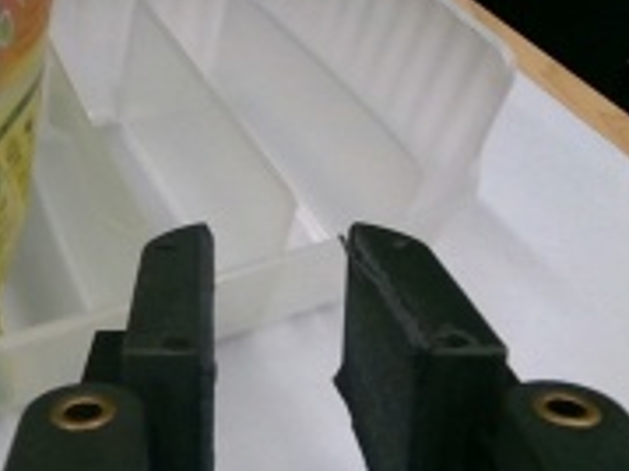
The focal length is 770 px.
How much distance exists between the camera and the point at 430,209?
0.898 feet

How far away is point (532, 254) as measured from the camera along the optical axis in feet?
1.123

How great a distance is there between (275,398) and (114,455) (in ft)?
0.647

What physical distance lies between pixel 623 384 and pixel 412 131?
0.405ft

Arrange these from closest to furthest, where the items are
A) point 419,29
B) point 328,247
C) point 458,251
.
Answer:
point 328,247 → point 419,29 → point 458,251

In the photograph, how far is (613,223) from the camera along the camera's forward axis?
0.372 metres

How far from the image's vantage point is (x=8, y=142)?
0.189 m

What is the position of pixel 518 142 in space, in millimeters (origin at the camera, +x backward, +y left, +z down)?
(-402, -101, -47)

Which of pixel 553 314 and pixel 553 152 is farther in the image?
pixel 553 152

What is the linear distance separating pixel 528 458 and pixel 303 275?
18.8cm

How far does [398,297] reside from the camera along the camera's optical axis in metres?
0.087

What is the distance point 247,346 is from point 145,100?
0.111m

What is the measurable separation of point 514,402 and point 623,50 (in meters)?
1.564

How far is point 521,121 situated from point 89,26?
232 millimetres

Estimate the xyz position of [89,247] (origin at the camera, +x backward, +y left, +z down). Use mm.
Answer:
(-274, 83, 4)

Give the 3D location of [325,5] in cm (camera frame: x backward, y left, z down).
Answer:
(-33.3, -0.4, -9.9)

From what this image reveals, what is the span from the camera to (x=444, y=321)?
0.082 m

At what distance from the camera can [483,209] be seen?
356 mm

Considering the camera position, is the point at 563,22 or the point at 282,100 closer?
the point at 282,100

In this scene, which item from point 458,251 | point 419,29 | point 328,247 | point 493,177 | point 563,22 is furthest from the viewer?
point 563,22

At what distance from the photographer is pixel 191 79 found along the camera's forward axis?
0.272 m

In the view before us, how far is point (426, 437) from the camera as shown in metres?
0.079

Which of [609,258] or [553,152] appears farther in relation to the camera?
[553,152]
